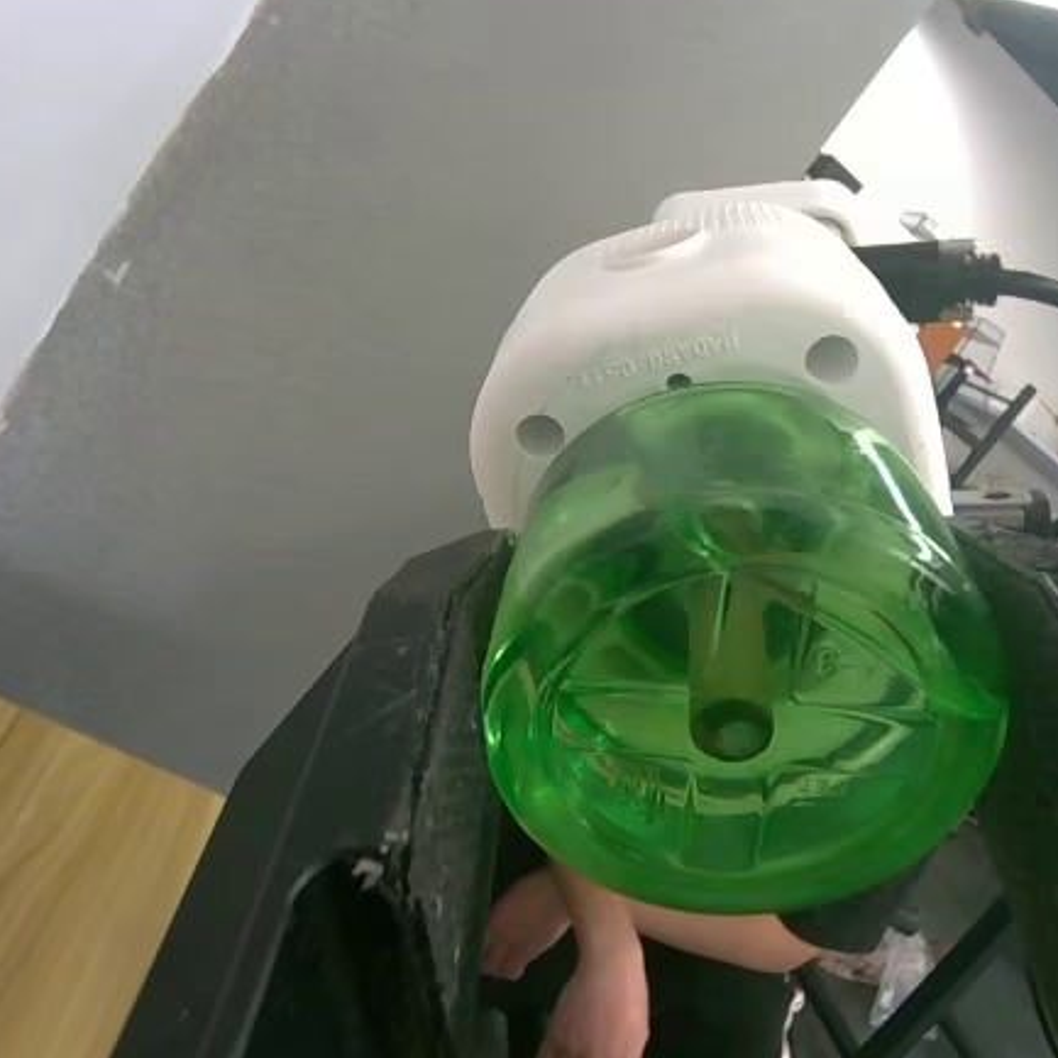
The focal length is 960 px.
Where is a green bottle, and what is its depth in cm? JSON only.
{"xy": [746, 704], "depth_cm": 8.0}
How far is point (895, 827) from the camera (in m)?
0.08
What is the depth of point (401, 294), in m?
0.66
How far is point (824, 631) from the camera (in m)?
0.08
